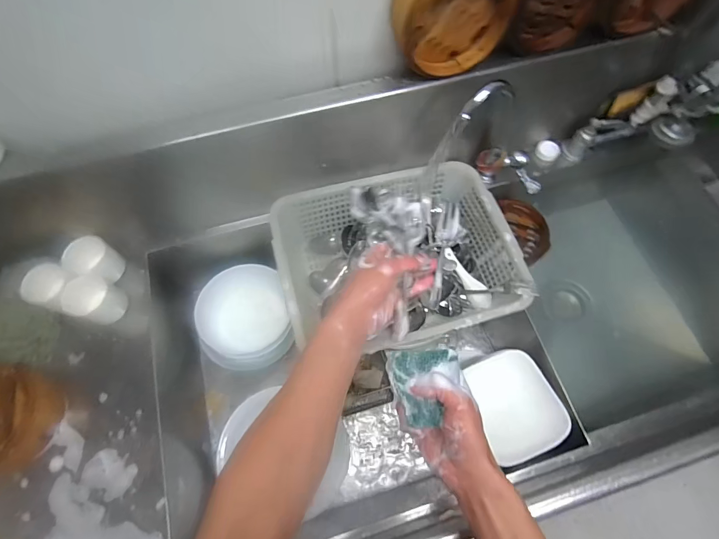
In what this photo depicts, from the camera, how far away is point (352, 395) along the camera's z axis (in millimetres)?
812

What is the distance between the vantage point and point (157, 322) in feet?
2.245

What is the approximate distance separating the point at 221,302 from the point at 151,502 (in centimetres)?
35.3

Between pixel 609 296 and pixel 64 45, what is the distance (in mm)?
1083

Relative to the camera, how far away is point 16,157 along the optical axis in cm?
50.5

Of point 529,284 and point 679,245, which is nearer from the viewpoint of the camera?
point 529,284

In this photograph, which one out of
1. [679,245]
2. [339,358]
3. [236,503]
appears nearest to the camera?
[236,503]

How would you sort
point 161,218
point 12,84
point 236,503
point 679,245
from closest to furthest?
point 236,503
point 12,84
point 161,218
point 679,245

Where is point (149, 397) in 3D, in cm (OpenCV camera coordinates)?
(-32.1, 19.6, 57.3)

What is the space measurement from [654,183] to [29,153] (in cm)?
116.9

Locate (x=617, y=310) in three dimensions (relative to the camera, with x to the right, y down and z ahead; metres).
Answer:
(0.561, 0.090, 0.817)

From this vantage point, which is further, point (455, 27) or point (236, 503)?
point (455, 27)

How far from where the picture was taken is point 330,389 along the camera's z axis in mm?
388

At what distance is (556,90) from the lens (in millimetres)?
715

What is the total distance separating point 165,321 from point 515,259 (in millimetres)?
649

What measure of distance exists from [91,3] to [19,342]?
52.9cm

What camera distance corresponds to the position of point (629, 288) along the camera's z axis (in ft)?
2.717

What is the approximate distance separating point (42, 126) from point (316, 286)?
45.5cm

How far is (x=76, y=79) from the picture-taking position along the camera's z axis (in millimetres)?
543

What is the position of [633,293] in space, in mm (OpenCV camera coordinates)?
(599, 53, 820)

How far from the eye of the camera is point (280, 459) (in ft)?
1.106

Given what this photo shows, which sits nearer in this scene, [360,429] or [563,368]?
[360,429]

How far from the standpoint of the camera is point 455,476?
14.99 inches
